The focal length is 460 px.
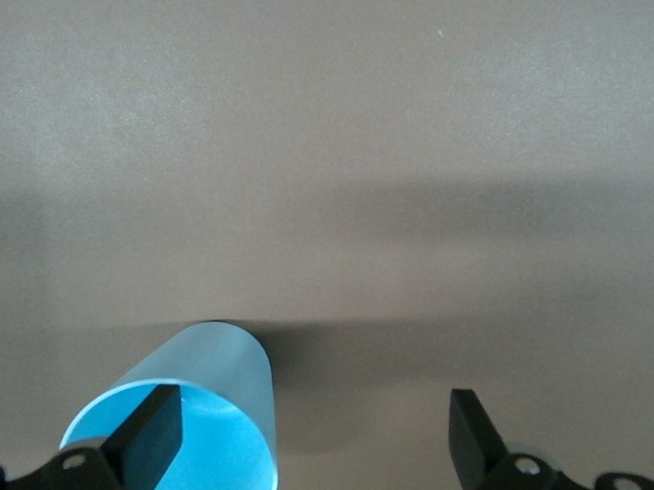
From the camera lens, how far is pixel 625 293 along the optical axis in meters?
0.243

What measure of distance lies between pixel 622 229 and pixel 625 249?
0.011 metres

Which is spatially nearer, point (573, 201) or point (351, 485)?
point (573, 201)

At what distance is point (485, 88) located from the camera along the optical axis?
0.722 ft

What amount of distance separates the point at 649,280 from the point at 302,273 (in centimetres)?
19.0

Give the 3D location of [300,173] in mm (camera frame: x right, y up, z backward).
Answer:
(-13, 36, -227)

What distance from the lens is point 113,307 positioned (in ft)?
0.784

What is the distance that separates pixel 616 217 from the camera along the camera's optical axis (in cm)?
23.4

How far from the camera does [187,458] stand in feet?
0.707

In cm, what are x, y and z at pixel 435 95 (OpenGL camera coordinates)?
(5.3, 7.3, -22.1)

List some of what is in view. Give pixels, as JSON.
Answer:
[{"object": "blue cup", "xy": [188, 424]}]

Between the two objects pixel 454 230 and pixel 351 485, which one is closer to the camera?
pixel 454 230

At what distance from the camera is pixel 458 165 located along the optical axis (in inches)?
8.95

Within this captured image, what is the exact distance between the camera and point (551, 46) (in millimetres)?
217

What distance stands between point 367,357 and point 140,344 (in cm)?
12.0

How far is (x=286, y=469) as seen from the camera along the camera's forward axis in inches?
10.24

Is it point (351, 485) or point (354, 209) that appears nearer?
point (354, 209)

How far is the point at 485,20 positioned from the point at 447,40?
20 millimetres
